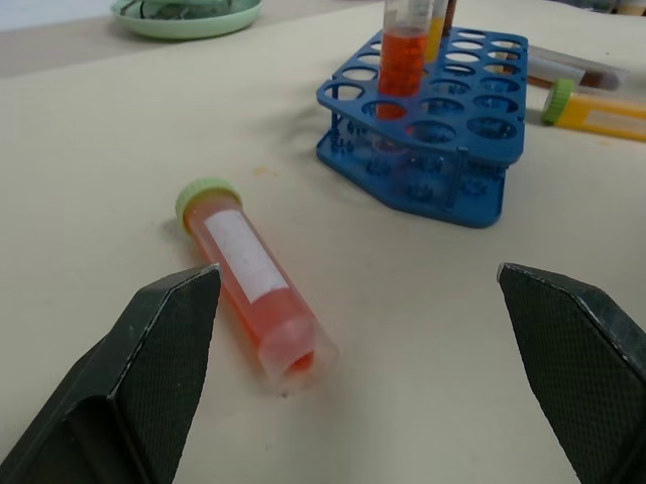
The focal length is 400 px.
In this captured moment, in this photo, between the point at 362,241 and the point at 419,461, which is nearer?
the point at 419,461

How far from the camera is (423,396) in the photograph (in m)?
0.146

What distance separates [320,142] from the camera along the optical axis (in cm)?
28.1

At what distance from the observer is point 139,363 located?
0.062 metres

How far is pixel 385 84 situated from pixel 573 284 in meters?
0.204

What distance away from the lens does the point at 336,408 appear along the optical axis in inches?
5.60

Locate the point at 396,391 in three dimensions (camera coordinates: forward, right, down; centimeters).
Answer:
(14.7, 2.7, 5.5)

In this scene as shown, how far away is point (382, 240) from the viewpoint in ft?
0.701

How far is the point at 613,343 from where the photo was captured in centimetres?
6.3

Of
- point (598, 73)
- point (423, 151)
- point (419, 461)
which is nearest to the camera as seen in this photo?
point (419, 461)

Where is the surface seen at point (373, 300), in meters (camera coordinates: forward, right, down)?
(0.180, 0.023, 0.026)

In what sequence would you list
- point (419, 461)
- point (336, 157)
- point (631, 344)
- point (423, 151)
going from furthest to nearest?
point (336, 157) > point (423, 151) > point (419, 461) > point (631, 344)

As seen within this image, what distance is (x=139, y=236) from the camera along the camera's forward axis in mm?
209

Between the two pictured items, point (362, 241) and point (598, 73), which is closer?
point (362, 241)

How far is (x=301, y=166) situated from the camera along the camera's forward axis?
0.868ft

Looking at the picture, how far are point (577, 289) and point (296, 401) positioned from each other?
0.338 feet

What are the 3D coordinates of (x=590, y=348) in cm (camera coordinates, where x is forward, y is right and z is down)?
(6.7, 4.6, 1.8)

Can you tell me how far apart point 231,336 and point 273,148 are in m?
0.157

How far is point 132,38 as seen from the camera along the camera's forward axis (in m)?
0.469

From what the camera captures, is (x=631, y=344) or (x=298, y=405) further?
(x=298, y=405)

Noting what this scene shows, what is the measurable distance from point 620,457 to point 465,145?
17.0cm

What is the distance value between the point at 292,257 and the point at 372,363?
0.230 ft

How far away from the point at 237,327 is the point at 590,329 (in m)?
0.132
